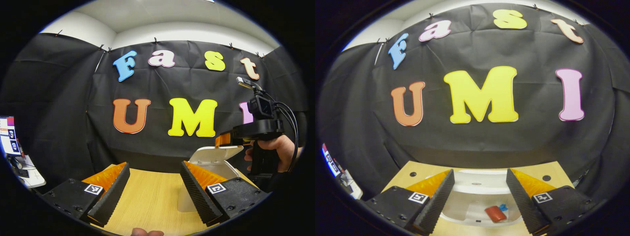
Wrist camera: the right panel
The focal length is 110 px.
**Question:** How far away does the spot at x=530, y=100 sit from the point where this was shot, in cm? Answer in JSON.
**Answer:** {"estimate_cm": 44.8}

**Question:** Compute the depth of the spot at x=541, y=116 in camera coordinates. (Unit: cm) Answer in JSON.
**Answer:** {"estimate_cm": 45.2}

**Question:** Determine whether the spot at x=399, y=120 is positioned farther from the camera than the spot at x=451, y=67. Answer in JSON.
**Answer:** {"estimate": true}

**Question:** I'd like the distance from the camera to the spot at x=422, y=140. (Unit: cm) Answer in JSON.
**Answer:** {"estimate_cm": 63.7}

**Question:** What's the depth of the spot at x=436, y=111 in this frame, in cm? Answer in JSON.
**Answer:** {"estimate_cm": 56.7}

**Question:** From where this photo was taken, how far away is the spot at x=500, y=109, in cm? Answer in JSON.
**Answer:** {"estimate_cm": 49.2}

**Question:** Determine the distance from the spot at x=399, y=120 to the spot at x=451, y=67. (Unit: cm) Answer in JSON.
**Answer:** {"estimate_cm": 49.5}

